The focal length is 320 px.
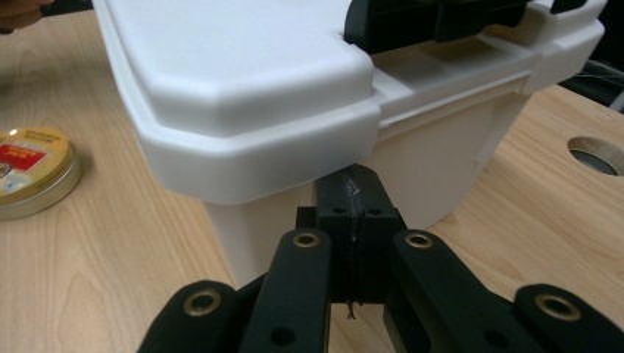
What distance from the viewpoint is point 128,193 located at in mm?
232

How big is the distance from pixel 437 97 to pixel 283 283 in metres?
0.087

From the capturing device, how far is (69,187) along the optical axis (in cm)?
22.6

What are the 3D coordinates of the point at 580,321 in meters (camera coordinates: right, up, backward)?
(0.044, -0.024, -0.052)

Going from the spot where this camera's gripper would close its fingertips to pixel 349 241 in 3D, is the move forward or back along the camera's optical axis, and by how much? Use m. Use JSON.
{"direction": "back", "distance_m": 0.031}

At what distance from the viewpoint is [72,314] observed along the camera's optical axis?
6.79 inches

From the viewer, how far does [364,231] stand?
7.8cm

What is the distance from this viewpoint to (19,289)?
0.182 metres

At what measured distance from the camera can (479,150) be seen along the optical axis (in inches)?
7.51

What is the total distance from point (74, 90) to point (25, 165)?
13.8 cm

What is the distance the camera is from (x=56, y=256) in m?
0.195

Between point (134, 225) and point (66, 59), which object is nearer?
point (134, 225)

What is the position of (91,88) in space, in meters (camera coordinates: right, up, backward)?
(-0.221, 0.088, -0.320)

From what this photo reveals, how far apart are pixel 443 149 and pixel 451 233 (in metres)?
0.077

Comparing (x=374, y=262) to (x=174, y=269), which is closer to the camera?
(x=374, y=262)

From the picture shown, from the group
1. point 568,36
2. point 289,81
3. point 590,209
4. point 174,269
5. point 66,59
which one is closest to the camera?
point 289,81

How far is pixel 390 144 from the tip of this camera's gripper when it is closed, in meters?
0.033

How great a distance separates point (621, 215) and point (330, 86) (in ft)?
0.893

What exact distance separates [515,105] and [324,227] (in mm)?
155

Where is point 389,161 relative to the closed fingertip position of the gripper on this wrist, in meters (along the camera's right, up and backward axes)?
(0.025, 0.013, -0.025)

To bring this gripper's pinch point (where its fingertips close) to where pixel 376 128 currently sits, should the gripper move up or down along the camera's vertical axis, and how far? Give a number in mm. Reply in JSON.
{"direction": "up", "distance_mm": 21}

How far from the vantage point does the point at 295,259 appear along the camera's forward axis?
0.067 m

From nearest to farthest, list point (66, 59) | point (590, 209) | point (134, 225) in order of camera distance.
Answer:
point (134, 225) < point (590, 209) < point (66, 59)

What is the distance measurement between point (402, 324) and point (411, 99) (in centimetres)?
6.6

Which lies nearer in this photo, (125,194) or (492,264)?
(492,264)

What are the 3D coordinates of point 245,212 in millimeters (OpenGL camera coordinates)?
(-22, -12, -104)

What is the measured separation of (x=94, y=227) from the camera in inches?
8.28
